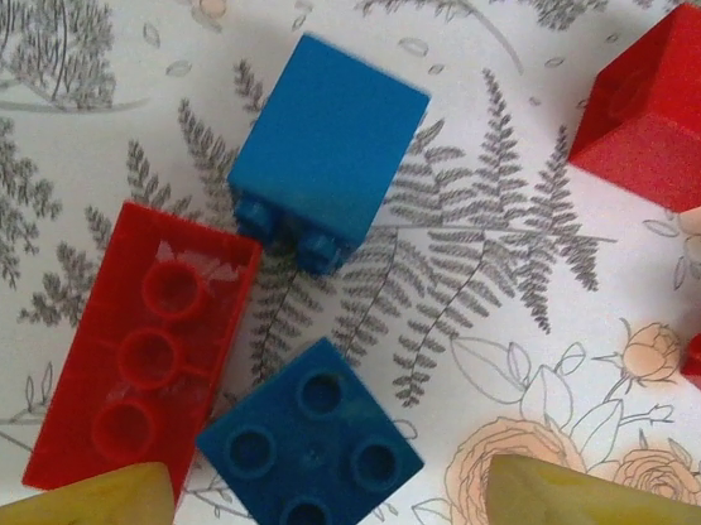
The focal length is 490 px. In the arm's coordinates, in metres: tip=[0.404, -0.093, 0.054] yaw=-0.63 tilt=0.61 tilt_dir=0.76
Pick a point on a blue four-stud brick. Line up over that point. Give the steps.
Blue four-stud brick: pixel (311, 453)
Going straight down, the gripper lands at: (329, 483)
Gap right in the picture ~ -0.004 m
Gap up in the picture ~ 0.006 m
Picture right, in the arm's axes = (cos(yaw), sin(yaw)) = (cos(-0.63), sin(-0.63)) = (0.808, -0.589)
Picture up, in the arm's axes = (-sin(yaw), cos(yaw)) = (0.589, 0.808)
Move = gap right * picture right + gap up * picture up = -0.004 * (0.808, -0.589) + 0.006 * (0.589, 0.808) = (0.000, 0.007) m
Goal = tip + move = (0.404, -0.093) + (0.000, 0.007) = (0.404, -0.086) m
Length of the move = sqrt(0.000**2 + 0.007**2) = 0.007 m
Already lined up (within 0.02 m)? 0.007 < 0.02, so yes
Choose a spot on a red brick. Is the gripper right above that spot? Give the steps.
Red brick: pixel (145, 346)
Going straight down, the gripper lands at: (329, 483)
Gap right in the picture ~ -0.039 m
Gap up in the picture ~ 0.028 m
Picture right, in the arm's axes = (cos(yaw), sin(yaw)) = (cos(-0.63), sin(-0.63)) = (0.808, -0.589)
Picture up, in the arm's axes = (-sin(yaw), cos(yaw)) = (0.589, 0.808)
Move = gap right * picture right + gap up * picture up = -0.039 * (0.808, -0.589) + 0.028 * (0.589, 0.808) = (-0.015, 0.046) m
Goal = tip + move = (0.404, -0.093) + (-0.015, 0.046) = (0.389, -0.047) m
Length of the move = sqrt((-0.015)**2 + 0.046**2) = 0.048 m
Lined up (within 0.02 m)? 0.048 >= 0.02, so no
